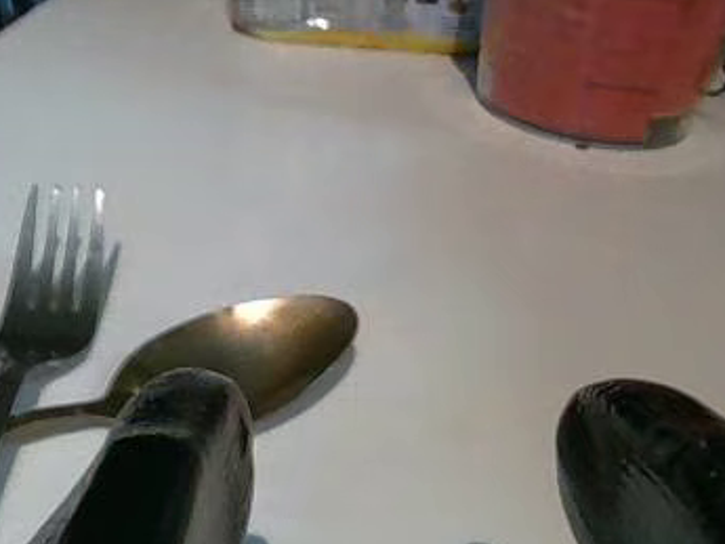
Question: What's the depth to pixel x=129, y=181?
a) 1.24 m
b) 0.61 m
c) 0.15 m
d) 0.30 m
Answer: d

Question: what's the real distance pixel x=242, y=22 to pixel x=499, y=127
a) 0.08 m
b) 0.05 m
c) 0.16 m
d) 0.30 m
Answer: c

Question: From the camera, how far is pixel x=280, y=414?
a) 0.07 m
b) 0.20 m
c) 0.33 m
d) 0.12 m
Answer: b

